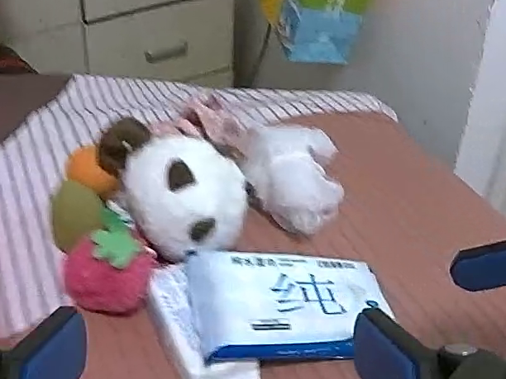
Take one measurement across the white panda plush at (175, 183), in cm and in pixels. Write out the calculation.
Physical span: about 7.0 cm
Endpoints: (129, 211), (223, 155)
Span in pixels = sqrt((223 - 129)^2 + (211 - 155)^2) = 109 px
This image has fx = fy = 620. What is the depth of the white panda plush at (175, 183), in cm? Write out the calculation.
Depth = focal length * physical span / span in pixels = 620 * 7.0 / 109 = 39.8 cm
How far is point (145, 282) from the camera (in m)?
0.361
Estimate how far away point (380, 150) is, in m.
0.540
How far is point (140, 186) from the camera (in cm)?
38.9
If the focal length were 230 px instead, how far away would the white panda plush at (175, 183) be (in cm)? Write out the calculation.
Depth = focal length * physical span / span in pixels = 230 * 7.0 / 109 = 14.8 cm
